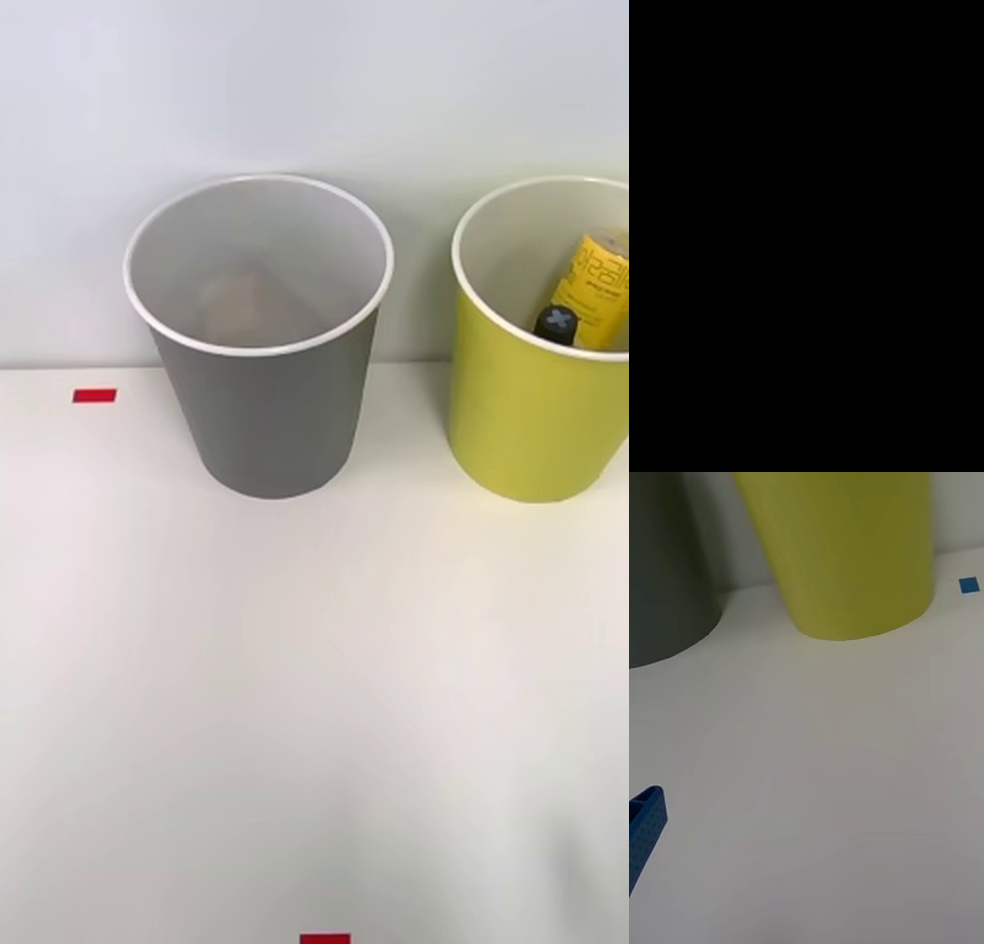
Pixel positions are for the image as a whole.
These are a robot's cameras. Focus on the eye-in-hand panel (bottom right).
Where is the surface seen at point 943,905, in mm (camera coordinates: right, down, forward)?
(67, 96, 240)

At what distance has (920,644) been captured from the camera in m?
0.429

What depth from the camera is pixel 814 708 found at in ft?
1.290

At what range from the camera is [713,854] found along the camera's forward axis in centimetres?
30.3

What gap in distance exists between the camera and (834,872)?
10.68 inches

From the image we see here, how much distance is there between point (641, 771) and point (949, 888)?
24.3cm

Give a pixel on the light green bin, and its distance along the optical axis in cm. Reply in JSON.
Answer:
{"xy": [840, 502], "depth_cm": 37.2}

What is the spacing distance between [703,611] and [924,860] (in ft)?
1.254

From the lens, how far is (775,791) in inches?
13.04

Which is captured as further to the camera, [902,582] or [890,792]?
[902,582]

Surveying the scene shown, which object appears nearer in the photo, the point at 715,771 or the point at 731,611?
the point at 715,771

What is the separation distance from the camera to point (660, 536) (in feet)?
1.525

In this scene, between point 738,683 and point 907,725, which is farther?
point 738,683

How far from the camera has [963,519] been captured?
549 mm

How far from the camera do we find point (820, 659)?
45.0cm

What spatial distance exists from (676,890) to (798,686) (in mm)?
193

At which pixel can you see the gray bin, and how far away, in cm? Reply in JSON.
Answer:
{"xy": [630, 546], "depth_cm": 45.2}

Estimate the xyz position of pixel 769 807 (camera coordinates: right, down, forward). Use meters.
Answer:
(-0.023, 0.063, 0.321)

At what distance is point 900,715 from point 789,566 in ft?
0.582
